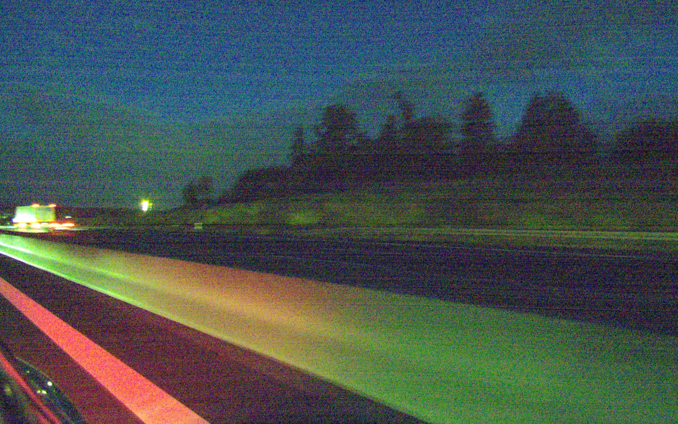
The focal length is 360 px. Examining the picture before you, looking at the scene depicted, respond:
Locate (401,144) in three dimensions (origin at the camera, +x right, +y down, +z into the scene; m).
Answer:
(10.30, -10.81, 59.42)

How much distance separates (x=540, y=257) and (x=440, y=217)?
1415 centimetres

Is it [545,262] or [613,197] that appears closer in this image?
[545,262]

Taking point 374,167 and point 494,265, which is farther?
point 374,167

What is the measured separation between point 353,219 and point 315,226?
4008mm

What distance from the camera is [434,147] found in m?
50.3

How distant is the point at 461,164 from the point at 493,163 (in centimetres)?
456

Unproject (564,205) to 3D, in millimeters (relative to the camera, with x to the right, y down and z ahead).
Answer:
(14162, -429, 22650)

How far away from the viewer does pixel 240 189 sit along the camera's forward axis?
209 feet

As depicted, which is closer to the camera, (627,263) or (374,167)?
(627,263)

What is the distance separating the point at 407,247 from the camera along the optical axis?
17450mm

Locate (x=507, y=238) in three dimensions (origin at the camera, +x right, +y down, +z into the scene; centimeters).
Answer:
(1012, 153, 2168)

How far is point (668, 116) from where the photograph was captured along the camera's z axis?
33.9m

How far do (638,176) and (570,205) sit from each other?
452 centimetres

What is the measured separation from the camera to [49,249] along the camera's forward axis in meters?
10.4

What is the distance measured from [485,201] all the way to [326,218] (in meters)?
14.4

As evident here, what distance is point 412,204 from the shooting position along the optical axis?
30.1 metres

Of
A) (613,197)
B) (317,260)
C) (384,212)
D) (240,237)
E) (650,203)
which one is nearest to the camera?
(317,260)

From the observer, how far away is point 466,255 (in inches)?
544

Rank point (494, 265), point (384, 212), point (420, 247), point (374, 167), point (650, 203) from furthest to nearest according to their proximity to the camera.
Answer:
point (374, 167) → point (384, 212) → point (650, 203) → point (420, 247) → point (494, 265)

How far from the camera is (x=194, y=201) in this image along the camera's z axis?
230ft

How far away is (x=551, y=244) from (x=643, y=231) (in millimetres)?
3501

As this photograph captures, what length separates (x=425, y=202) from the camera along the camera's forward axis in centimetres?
2974
